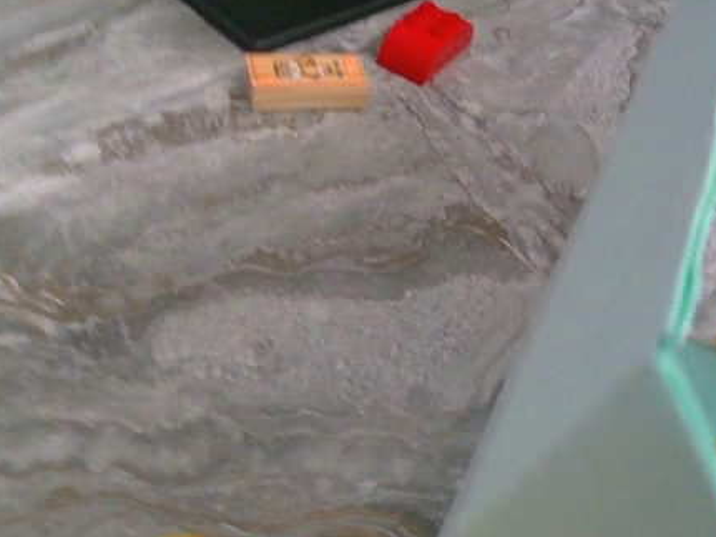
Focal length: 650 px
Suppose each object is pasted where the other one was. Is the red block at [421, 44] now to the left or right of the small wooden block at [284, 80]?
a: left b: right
a
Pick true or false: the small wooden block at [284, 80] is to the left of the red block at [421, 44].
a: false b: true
b
